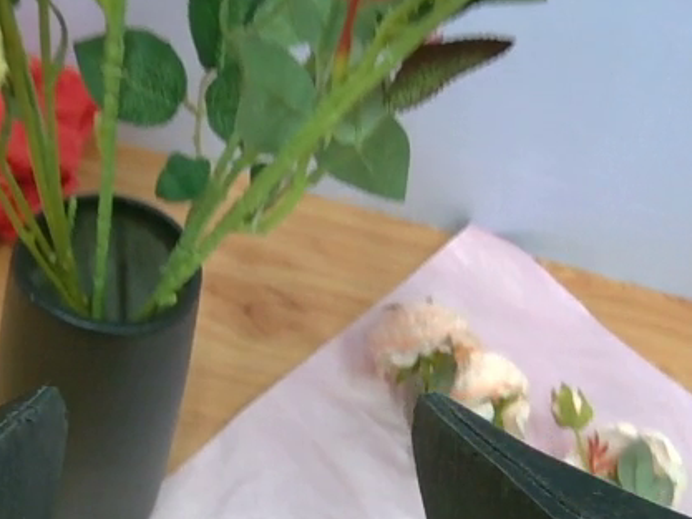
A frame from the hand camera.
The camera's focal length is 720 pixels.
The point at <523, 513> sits 3.7 in from the camera.
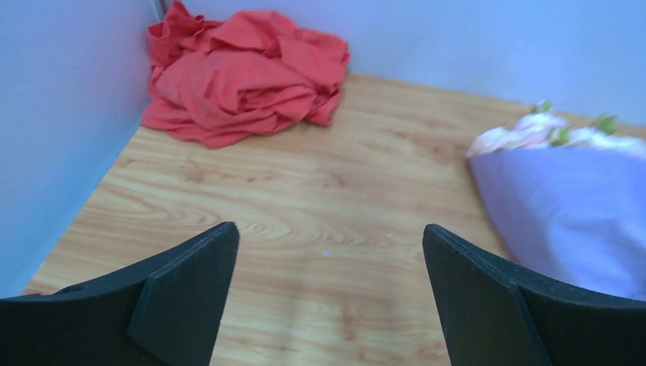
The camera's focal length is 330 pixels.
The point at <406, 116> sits 20.5 in from the camera.
